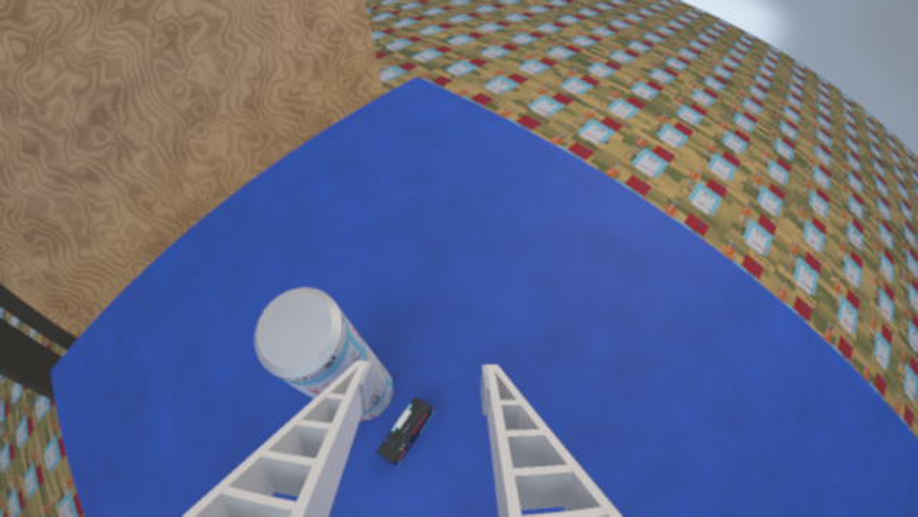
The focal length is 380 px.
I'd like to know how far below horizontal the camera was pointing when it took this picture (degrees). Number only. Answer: 57
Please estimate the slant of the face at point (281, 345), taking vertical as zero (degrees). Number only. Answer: 90
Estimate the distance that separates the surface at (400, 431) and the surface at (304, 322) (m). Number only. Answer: 0.12
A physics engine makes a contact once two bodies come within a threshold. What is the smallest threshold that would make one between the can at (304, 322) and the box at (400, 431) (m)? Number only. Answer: 0.02
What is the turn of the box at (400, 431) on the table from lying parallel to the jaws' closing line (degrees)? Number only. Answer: 58
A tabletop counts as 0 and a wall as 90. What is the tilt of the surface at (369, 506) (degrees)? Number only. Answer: 0
